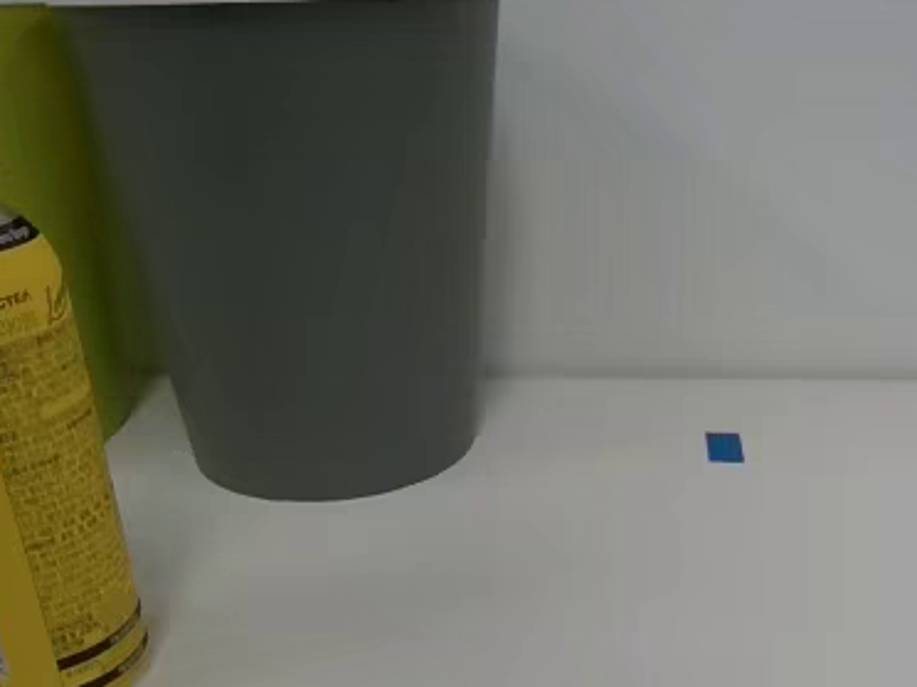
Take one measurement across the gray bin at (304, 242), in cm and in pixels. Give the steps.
Physical span ≈ 22.8 cm
Edge pixels: (275, 1), (290, 500)
Span in pixels = √((290 - 275)² + (500 - 1)²) = 499 px
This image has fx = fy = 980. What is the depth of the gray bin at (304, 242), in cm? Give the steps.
Depth = focal length × physical span / span in pixels = 980 × 22.8 / 499 = 44.8 cm
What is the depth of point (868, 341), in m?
0.623
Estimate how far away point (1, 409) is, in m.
0.286
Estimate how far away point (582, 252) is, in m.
0.606
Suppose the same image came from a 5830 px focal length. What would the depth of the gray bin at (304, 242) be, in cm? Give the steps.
Depth = focal length × physical span / span in pixels = 5830 × 22.8 / 499 = 266.4 cm
